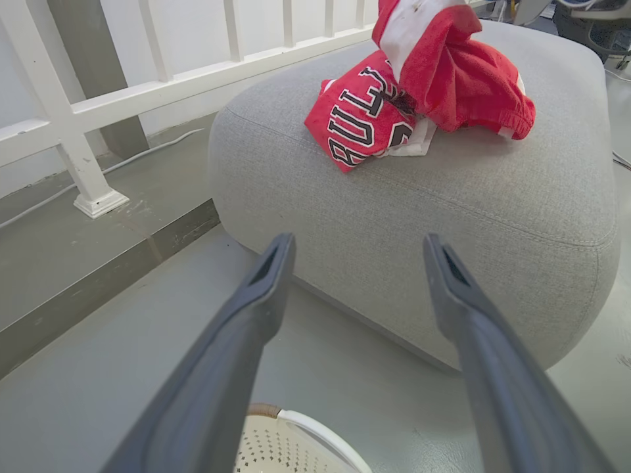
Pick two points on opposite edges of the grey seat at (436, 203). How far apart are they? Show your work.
Actual size ≈ 54.4 cm
Endpoints: (222, 226), (615, 184)
Apparent size = √((615 - 222)² + (226 - 184)²) = 395 px
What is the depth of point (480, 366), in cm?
7.0
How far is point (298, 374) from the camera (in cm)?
48.9
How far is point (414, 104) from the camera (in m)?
0.318
